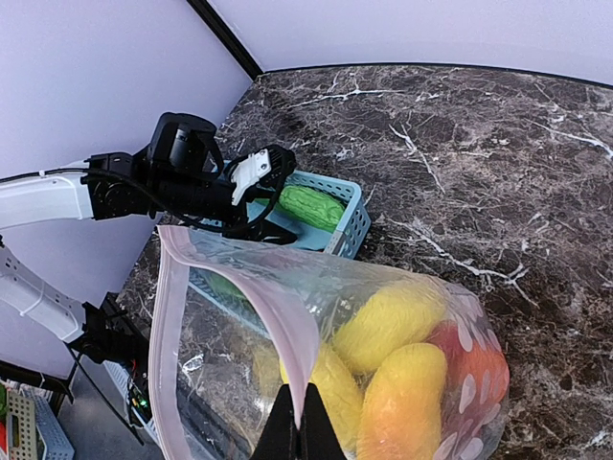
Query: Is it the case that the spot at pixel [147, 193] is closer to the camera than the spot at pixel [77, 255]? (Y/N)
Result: Y
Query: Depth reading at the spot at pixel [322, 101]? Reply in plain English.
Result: The z-distance from the camera to the spot at pixel [322, 101] is 0.640 m.
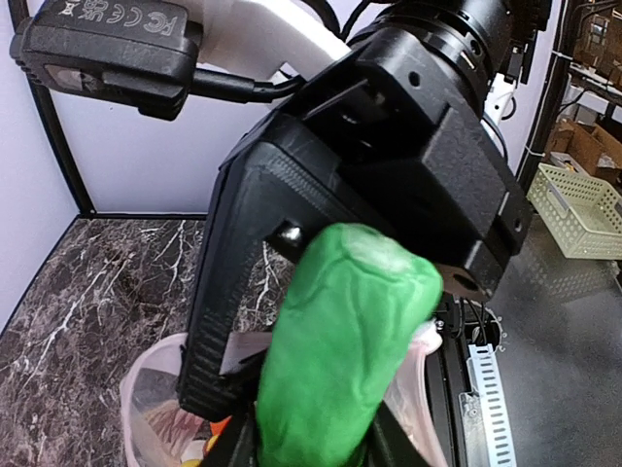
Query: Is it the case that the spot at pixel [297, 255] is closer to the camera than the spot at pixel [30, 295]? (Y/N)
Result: Y
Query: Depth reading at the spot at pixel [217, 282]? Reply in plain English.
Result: The z-distance from the camera to the spot at pixel [217, 282] is 0.081 m.
